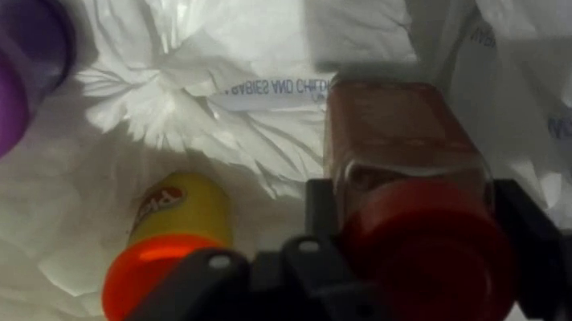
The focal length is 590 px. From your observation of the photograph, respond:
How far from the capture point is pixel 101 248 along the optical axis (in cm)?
24.8

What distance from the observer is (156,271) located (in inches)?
8.01

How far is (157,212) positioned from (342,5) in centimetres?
10.3

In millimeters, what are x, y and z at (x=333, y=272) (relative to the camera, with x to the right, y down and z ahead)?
(9, 22, 115)

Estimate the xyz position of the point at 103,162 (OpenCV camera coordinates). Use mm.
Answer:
(-71, 1, 232)

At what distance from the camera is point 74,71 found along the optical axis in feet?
0.699

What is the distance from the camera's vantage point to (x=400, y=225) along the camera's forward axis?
0.130 metres

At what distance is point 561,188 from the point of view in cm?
17.4

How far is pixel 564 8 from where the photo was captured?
0.154 meters

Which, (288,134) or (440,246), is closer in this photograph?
(440,246)

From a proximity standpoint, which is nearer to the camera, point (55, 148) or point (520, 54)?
point (520, 54)

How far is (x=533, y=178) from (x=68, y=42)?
161 mm

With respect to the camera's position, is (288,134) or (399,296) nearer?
(399,296)

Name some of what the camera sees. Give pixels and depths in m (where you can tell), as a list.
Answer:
- orange lid [152, 270]
- red cap [431, 255]: 0.132 m

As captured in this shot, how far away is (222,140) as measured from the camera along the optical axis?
0.231 meters

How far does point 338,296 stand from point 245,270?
0.092 ft

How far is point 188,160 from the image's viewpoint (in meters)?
0.236

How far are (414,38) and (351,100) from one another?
3.9 cm
